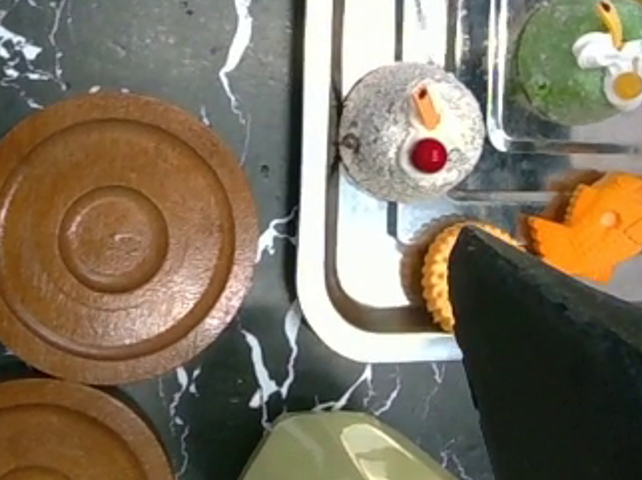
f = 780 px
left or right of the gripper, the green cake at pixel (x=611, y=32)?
right
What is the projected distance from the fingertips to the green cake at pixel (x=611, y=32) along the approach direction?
14.2 centimeters
